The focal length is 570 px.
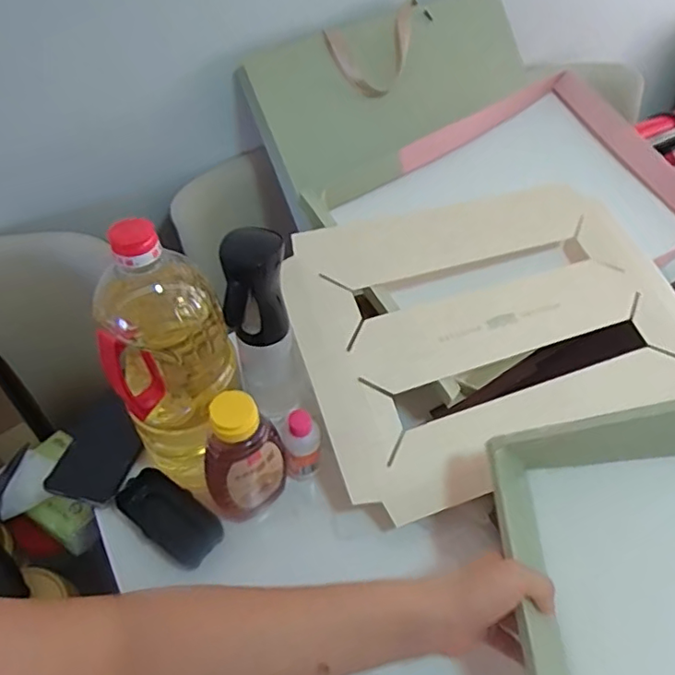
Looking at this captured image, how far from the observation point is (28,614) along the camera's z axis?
34.7 cm

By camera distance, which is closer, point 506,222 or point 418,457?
point 418,457

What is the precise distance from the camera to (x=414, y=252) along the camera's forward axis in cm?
63.2

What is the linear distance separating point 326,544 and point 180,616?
0.661ft

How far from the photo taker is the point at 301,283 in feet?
1.946

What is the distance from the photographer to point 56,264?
76.2 cm

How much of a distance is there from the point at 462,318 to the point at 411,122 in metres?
0.378

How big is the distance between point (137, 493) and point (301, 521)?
17.1cm

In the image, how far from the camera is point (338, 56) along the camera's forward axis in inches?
30.10

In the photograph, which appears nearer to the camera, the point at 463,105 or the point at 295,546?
the point at 295,546

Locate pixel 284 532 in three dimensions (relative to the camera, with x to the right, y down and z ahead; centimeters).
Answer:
(-5.3, 19.4, 57.0)

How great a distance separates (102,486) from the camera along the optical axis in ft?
1.936

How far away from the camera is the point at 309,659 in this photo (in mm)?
399

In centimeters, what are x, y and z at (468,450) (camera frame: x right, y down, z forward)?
(12.7, 10.9, 55.5)

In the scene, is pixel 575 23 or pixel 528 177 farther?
pixel 575 23

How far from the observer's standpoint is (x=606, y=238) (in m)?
0.685

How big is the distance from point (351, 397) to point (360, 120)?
0.443 metres

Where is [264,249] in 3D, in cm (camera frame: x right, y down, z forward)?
(-6.2, -7.5, 48.6)

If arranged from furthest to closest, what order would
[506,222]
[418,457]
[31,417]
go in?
[31,417]
[506,222]
[418,457]

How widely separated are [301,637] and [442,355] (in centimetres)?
30.4

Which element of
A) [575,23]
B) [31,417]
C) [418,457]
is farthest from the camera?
[575,23]

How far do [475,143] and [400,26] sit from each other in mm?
197

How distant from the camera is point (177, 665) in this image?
0.368 m
